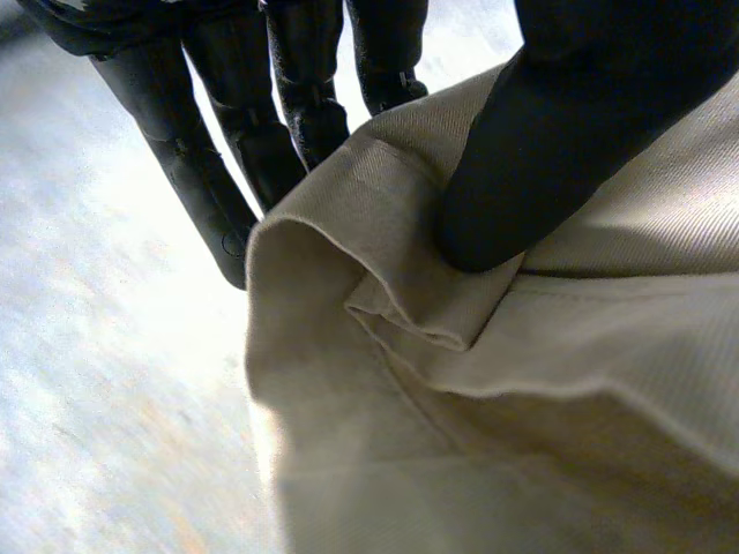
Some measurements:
Q: Which one is less deep in the scene, the spot at pixel (27, 194) or the spot at pixel (58, 509)?
A: The spot at pixel (58, 509)
Q: How far does the spot at pixel (20, 292) lie from the point of view of this shot? Round it.
A: 76 centimetres
Q: What's the camera's distance to the spot at pixel (163, 329)? Round it.
A: 72 centimetres
Q: So how much further back is the spot at pixel (66, 176) than the spot at pixel (232, 309), then? Round it.
A: 14 centimetres
